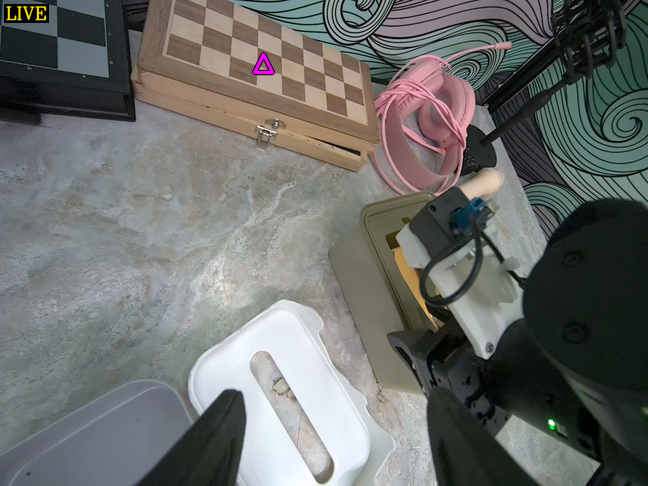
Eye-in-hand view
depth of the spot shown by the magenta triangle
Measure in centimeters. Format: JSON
{"estimate_cm": 33.6}
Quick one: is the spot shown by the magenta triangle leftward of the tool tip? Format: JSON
{"estimate": true}
